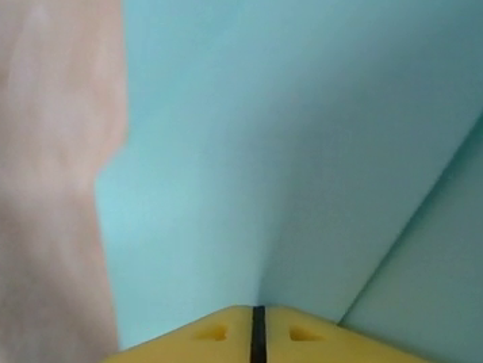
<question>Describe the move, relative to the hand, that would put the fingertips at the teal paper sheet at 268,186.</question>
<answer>Right by 0.001 metres, then up by 0.027 metres, then forward by 0.004 metres</answer>
